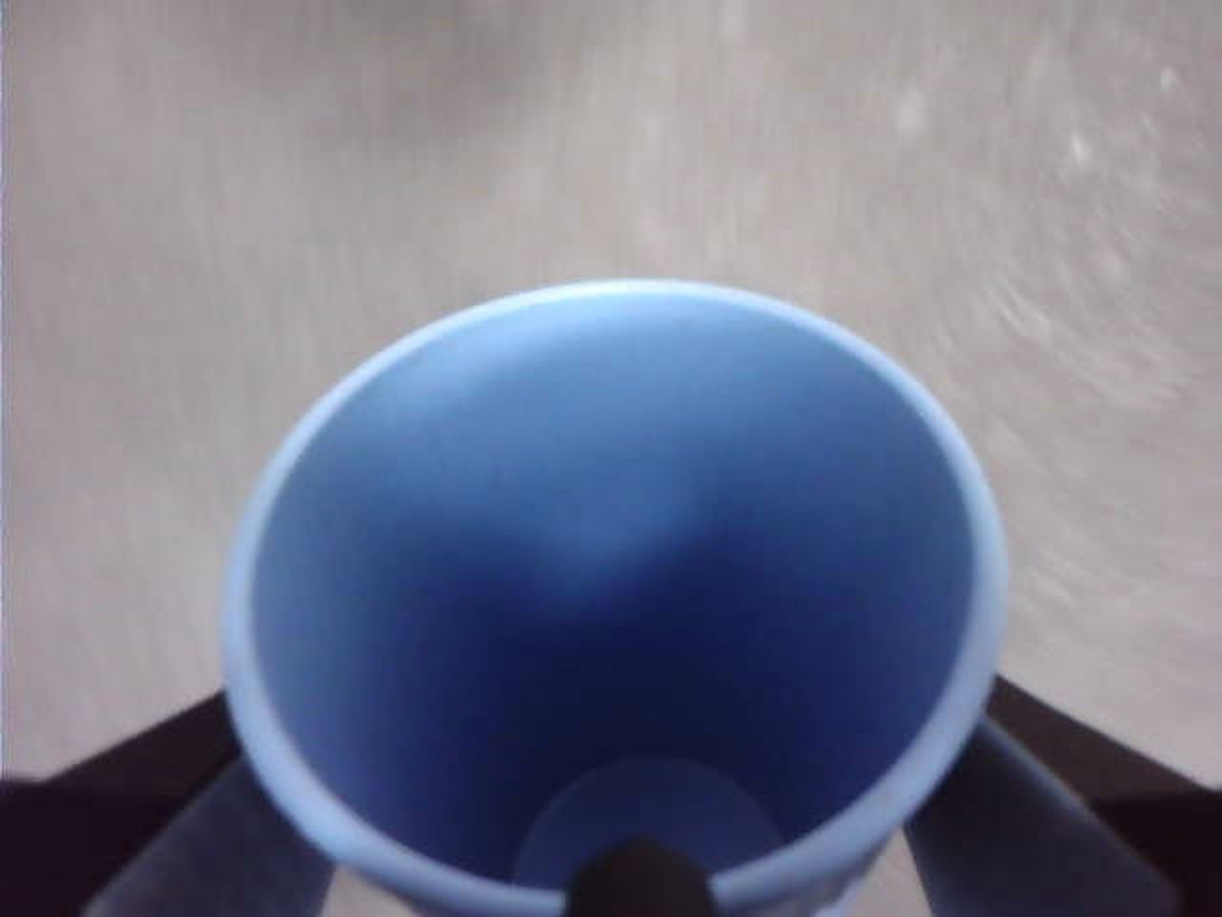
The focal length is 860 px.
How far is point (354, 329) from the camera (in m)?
0.209
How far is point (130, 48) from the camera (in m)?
0.205
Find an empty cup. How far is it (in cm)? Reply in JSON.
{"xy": [611, 595], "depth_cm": 13.1}
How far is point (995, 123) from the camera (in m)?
0.331
